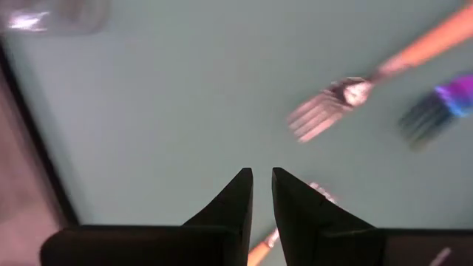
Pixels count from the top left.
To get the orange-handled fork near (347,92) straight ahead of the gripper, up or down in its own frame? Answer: up
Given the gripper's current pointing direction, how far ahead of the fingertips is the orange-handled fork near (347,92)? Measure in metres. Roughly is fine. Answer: ~0.09 metres
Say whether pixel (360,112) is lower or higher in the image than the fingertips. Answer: higher
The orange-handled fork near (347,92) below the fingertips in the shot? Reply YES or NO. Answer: NO
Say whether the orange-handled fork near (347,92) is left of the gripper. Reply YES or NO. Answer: NO
